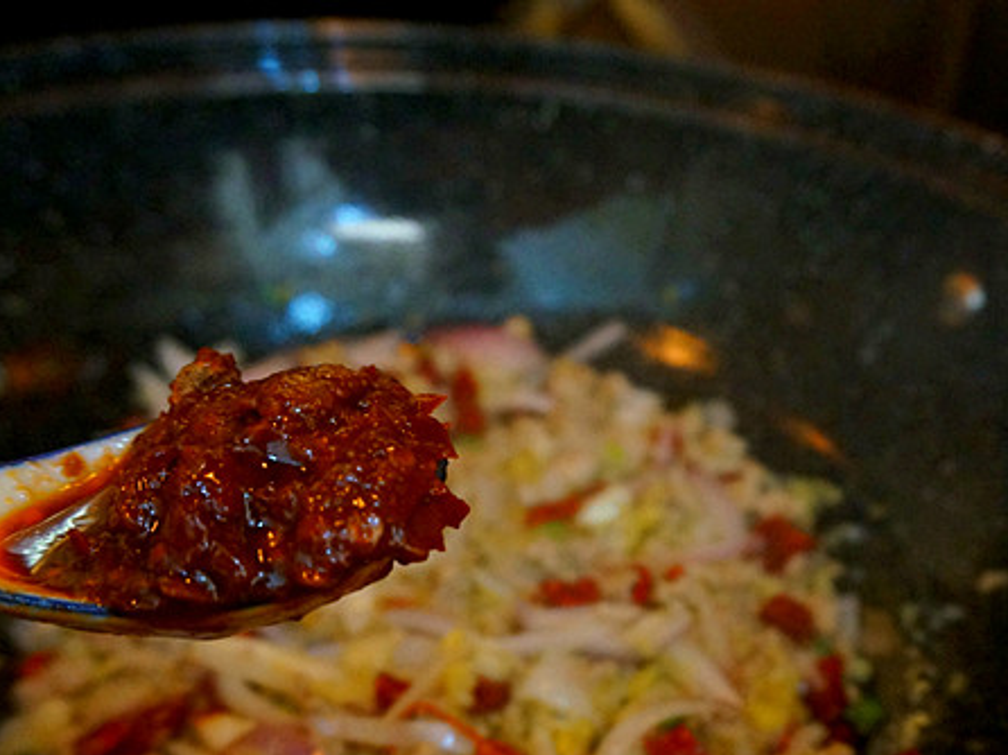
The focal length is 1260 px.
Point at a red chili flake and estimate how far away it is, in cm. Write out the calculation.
Position in the image: (134, 731)
Endpoints: (73, 753), (193, 704)
Apparent size = sqrt((193 - 73)^2 + (753 - 704)^2) = 130 px
Physical size ≈ 2.5 cm
Depth = focal length * physical size / apparent size = 1260 * 2.5 / 130 = 24.2 cm
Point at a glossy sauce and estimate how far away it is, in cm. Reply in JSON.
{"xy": [252, 496], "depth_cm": 17.7}
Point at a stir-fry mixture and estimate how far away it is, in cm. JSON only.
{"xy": [496, 717], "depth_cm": 23.9}
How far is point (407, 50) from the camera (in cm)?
31.2
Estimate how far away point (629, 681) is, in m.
0.246
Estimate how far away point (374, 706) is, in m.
0.239
